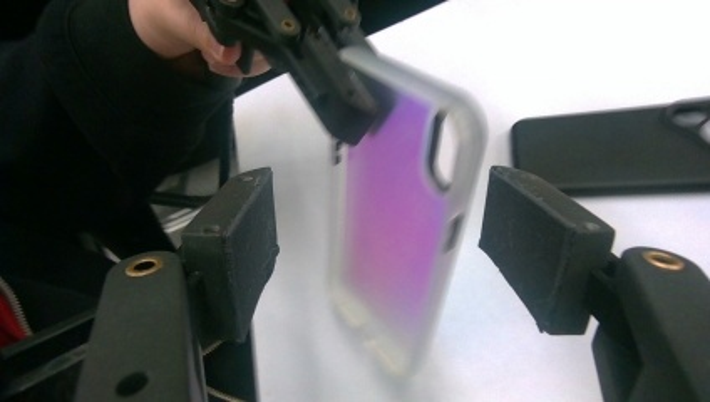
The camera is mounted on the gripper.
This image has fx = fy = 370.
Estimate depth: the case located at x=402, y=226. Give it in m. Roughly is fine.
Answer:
roughly 0.15 m
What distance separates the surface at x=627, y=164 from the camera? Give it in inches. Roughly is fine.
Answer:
roughly 10 in
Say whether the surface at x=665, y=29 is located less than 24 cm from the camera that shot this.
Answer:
no
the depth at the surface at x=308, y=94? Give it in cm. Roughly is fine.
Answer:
roughly 14 cm
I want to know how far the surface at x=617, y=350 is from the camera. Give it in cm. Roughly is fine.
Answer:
roughly 7 cm
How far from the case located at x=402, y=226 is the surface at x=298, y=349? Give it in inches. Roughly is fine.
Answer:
roughly 6 in
